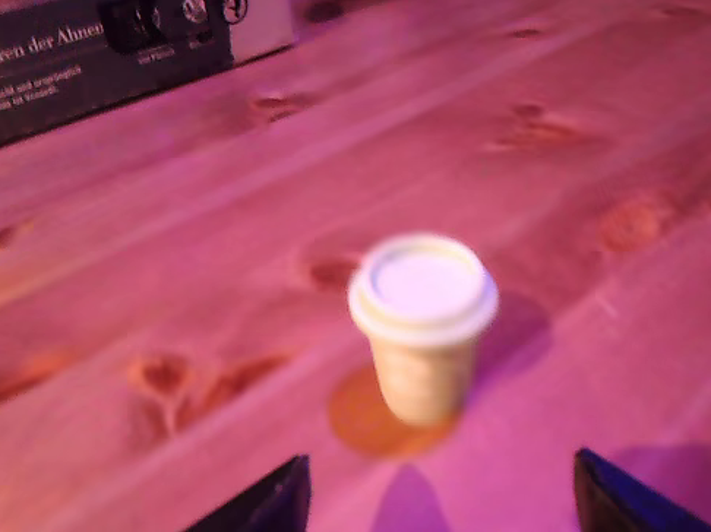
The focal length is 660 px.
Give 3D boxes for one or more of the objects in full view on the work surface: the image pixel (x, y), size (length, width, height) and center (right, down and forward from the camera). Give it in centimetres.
- small white cup: [423, 303], [3.3, 3.1, 4.3], [1.8, 2.1, 17.0] cm

